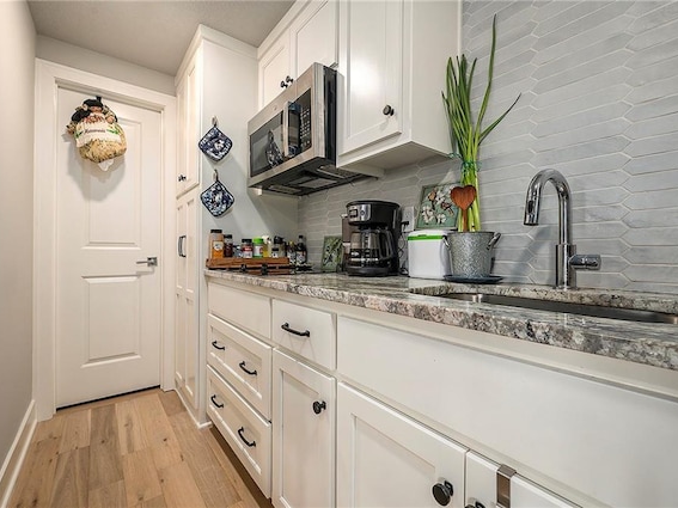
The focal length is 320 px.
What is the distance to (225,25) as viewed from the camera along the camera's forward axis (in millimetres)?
1890

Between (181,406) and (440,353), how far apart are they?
216cm

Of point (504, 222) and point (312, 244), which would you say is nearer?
point (504, 222)

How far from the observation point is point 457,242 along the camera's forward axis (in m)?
1.09

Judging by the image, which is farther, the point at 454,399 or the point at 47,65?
the point at 47,65

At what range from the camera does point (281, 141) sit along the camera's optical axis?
1.63 m

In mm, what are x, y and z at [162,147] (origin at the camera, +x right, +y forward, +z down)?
(-1386, 2463, -833)

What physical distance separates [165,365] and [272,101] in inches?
80.3

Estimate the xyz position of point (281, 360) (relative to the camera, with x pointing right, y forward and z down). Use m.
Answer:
(-0.20, 1.09, 0.36)

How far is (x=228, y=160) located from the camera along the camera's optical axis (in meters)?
1.99

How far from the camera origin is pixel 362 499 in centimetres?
79

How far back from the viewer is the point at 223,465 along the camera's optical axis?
1.52 m

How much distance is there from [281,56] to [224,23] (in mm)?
416

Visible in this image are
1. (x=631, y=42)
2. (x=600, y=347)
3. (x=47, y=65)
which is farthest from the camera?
(x=47, y=65)

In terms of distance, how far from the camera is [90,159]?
6.89ft

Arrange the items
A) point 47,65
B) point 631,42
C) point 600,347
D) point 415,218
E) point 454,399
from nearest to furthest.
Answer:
point 600,347, point 454,399, point 631,42, point 415,218, point 47,65

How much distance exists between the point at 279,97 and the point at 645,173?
150 cm

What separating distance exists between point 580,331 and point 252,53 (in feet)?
7.74

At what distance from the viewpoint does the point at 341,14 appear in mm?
1381

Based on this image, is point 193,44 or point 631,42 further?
point 193,44

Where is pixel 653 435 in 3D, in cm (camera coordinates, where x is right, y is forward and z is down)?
(36, 38, 21)

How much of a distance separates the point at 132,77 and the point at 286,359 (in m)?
2.46

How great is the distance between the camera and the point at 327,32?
1479mm
